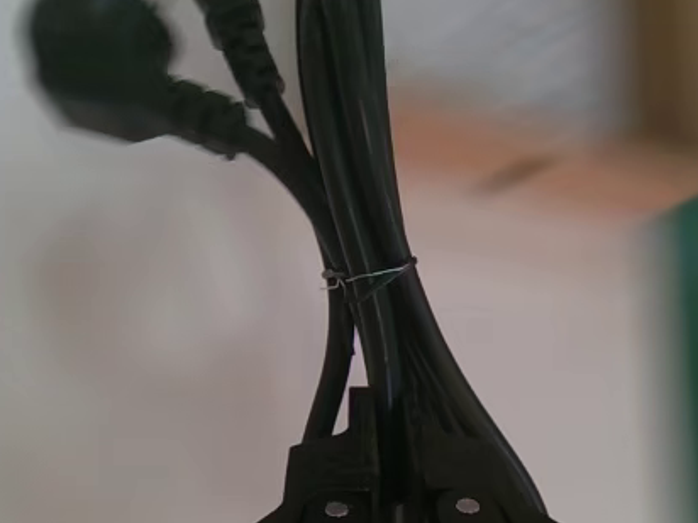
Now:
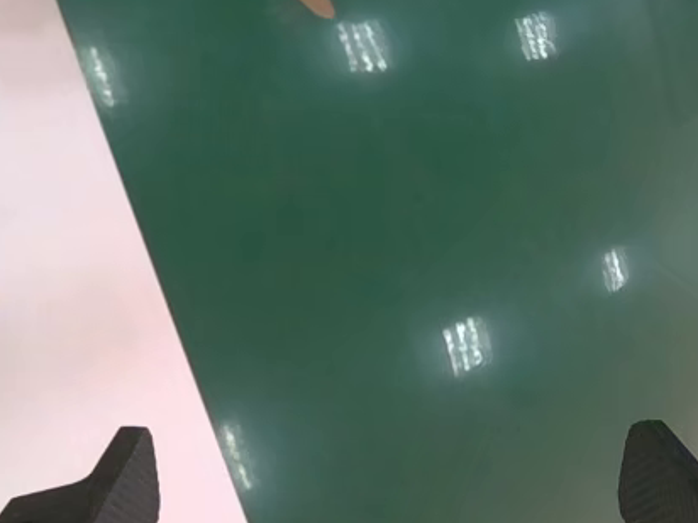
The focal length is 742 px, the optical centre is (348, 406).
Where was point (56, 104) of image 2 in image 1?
[585, 393]
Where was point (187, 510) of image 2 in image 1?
out of view
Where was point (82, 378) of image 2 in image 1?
out of view
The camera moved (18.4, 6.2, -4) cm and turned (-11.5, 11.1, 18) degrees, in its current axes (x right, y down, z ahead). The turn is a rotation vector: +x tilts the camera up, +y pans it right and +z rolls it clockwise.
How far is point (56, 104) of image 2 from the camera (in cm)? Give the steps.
In image 1: (585, 393)
Lens distortion: small
With the camera's turn undone = (585, 393) rotated by (11.5, -11.1, -18) degrees = (402, 196)
Shift in x = 402 - 56 = 346 px
Pixels from centre = 402 - 348 = 54 px
Depth = (focal length * move right - pixels from centre * move ahead) / shift = (742 * 18.4 - 54 * (-4)) / 346 = (13652.8 - (-216)) / 346 = 13868.8 / 346 = 40.1 cm
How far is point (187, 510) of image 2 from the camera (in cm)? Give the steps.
In image 1: out of view, so can't triangulate
Estimated depth ≈ 42.2 cm
